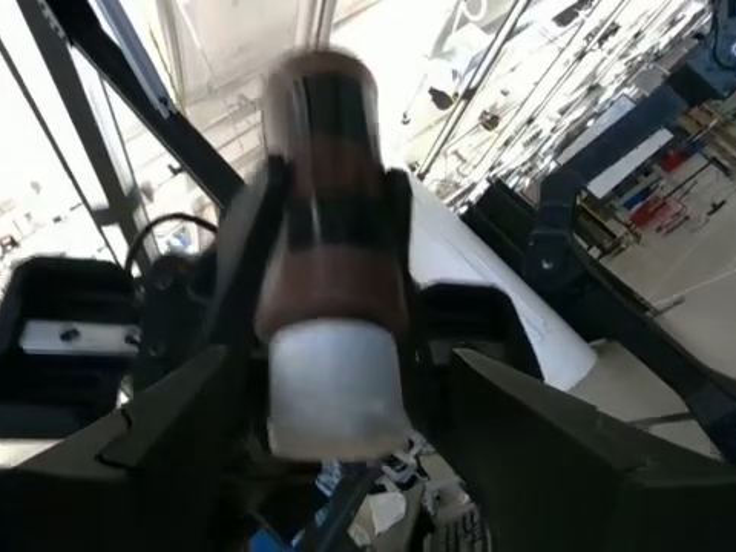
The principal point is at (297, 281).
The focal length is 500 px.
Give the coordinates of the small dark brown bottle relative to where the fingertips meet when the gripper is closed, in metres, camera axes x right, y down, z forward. (-0.004, -0.012, -0.015)
